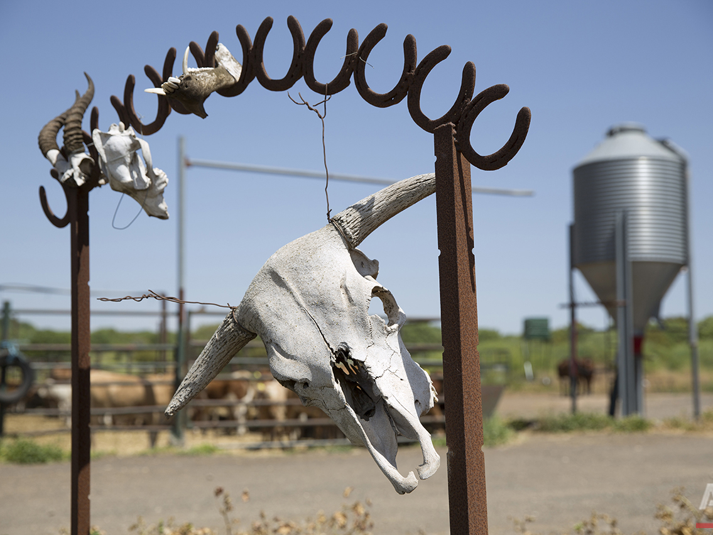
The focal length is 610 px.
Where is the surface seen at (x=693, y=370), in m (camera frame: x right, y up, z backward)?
(5.68, -1.74, -10.26)

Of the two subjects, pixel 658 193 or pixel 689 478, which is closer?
pixel 689 478

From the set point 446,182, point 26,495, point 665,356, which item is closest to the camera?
point 446,182

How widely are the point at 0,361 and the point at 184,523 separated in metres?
5.17

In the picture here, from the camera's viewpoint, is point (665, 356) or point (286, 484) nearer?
point (286, 484)

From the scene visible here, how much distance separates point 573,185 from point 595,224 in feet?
3.21

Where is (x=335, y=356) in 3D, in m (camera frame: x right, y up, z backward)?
(-0.07, -0.28, -1.91)

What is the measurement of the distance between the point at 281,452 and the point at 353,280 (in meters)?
7.42

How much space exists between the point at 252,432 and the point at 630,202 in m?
7.45

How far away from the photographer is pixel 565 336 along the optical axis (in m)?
35.5

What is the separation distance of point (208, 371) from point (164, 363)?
24.6ft

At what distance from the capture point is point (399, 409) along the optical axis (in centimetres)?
180

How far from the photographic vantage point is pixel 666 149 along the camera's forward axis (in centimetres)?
1065

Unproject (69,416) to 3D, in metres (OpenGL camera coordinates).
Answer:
(-4.83, -2.51, -10.19)

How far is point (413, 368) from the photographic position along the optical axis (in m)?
1.95

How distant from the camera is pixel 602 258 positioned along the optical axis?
10.3 metres

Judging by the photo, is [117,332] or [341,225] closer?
[341,225]

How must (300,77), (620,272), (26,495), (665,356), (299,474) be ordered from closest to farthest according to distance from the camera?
(300,77)
(26,495)
(299,474)
(620,272)
(665,356)

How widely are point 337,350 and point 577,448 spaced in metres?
7.58

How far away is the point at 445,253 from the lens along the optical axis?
1.86 metres

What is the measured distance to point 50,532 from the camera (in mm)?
4508

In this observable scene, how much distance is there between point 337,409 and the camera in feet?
6.22

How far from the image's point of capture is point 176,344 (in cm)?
913
